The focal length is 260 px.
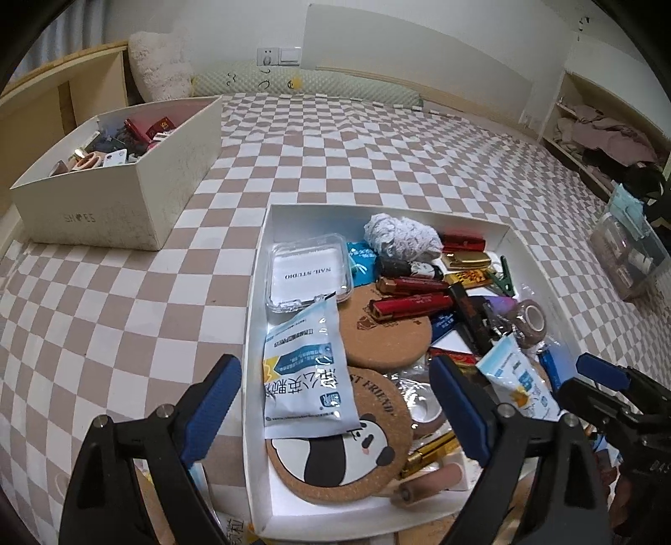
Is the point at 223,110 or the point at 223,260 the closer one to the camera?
the point at 223,260

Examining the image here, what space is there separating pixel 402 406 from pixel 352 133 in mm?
548

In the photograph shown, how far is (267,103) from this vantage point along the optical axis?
2.055ft

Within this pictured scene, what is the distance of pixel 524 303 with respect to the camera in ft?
0.691

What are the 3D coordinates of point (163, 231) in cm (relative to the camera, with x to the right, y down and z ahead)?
(-19.9, -6.6, 25.0)

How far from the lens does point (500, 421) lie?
61 mm

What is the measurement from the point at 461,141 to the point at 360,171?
0.501 metres

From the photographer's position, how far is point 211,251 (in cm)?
25.9

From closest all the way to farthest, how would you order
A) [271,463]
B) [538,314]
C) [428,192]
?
[271,463] → [538,314] → [428,192]

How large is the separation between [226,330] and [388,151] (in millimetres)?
456

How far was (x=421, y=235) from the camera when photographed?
0.823 ft

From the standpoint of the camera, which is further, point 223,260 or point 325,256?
point 223,260

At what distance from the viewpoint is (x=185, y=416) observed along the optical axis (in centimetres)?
6.5

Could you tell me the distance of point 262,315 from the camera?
195mm

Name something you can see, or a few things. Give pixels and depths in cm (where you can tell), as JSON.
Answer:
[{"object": "white-and-blue sachet", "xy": [304, 369], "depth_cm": 15.7}, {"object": "shallow white tray", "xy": [257, 294], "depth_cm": 18.6}, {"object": "cream shoe box", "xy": [126, 185], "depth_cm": 17.3}, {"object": "panda cork coaster", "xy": [340, 457], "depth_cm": 13.3}, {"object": "clear bin", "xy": [629, 260]}]

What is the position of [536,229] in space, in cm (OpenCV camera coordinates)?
(41.0, -11.7, 39.2)

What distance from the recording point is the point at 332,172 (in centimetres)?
38.3

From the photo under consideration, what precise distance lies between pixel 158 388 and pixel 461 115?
1.325 meters
